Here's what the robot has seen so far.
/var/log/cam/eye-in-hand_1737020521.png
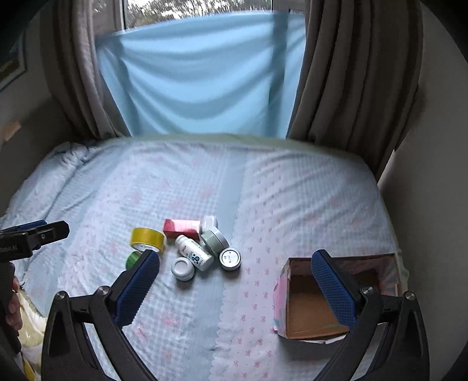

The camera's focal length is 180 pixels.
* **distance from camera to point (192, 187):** 60.1 centimeters
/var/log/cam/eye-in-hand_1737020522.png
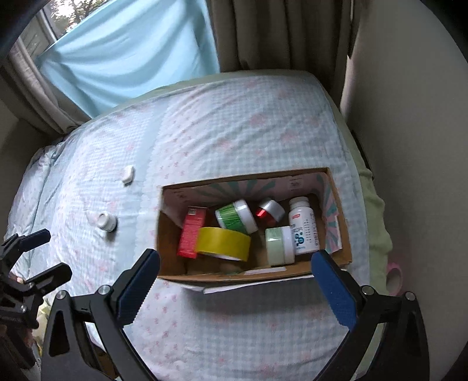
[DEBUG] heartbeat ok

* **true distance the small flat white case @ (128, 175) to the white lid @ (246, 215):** 37.2 centimeters
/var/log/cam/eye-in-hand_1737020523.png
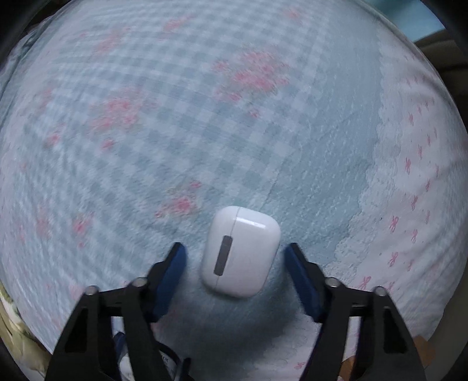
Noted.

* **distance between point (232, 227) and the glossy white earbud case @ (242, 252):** 1.4 centimeters
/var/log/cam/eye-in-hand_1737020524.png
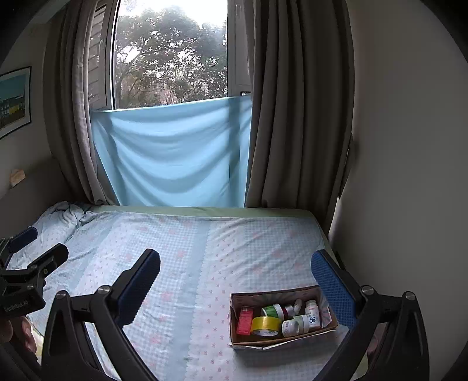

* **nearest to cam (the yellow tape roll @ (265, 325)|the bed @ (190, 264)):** The yellow tape roll
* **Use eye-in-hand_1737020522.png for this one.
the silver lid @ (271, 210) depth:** 31.5 centimeters
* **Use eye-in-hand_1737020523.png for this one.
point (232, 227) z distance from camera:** 9.2 centimeters
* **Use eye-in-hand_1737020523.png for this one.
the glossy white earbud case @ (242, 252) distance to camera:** 9.1 centimeters
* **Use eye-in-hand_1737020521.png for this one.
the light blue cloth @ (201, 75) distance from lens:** 63.8 centimeters
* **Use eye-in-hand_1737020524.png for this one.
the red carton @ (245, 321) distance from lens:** 44.5 centimeters
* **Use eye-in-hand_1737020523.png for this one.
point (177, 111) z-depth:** 9.9 centimeters
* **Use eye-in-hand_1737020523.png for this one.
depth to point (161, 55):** 9.8 centimeters
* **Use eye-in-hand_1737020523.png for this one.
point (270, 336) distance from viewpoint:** 10.6 centimeters
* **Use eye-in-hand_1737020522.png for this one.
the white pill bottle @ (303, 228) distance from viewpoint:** 28.8 centimeters
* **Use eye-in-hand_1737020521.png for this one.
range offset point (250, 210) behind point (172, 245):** 7.8 centimeters
